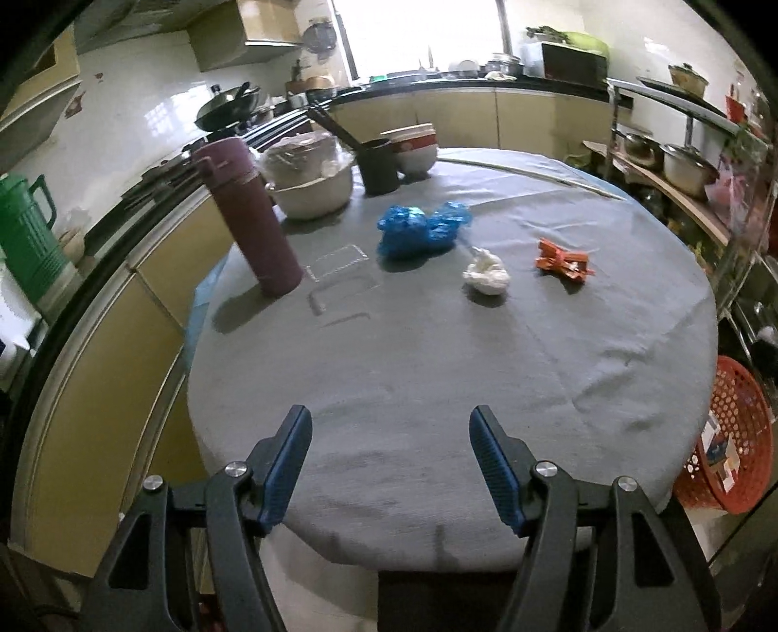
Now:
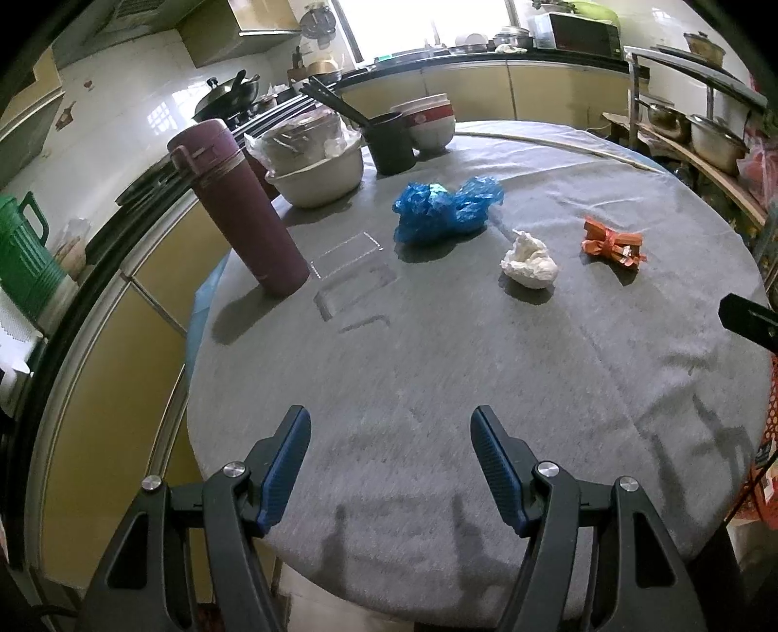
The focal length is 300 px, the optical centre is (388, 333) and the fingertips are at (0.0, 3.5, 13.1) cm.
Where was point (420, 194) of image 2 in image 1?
[401, 215]
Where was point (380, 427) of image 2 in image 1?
[360, 404]
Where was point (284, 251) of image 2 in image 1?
[282, 256]
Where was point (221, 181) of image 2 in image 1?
[237, 191]
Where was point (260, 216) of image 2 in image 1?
[266, 225]
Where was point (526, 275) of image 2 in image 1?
[483, 283]
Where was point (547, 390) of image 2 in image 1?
[495, 373]
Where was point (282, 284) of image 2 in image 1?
[279, 284]
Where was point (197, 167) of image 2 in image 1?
[219, 177]
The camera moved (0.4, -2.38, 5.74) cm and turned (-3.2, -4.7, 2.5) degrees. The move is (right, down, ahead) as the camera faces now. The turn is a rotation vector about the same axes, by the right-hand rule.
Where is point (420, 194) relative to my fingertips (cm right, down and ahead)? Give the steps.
Same point in image 1: (401, 215)
Lens distortion: small
With the camera's turn undone = (401, 215) rotated by (3.2, 4.7, -2.5) degrees = (421, 193)
Shift in x = 421 - 420 = 1 px, too small to triangulate
Estimated depth ≈ 27.8 cm
Right of the camera ≈ 3.2 cm
Down from the camera ≈ -14.1 cm
From the fingertips = (right, down, depth) - fingertips = (3.2, -14.1, 27.8) - (0.0, 3.5, 13.1) = (3.2, -17.6, 14.7) cm
Between the fingers? no
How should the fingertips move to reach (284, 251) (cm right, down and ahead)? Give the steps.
Same point in image 1: (282, 256)
Lens distortion: small
With the camera's turn undone = (282, 256) rotated by (3.2, 4.7, -2.5) degrees = (304, 244)
Shift in x = 304 - 284 = 20 px
Pixels from centre = 304 - 388 = -84 px
Depth = (focal length * move right - pixels from centre * move ahead) / shift = (300 * 0.4 - (-84) * 5.74) / 20 = (120 - (-482.16)) / 20 = 602.16 / 20 = 30.1 cm
Right of the camera ≈ -11.3 cm
Down from the camera ≈ -8.9 cm
From the fingertips = (right, down, depth) - fingertips = (-11.3, -8.9, 30.1) - (0.0, 3.5, 13.1) = (-11.3, -12.4, 17.0) cm
Between the fingers? no
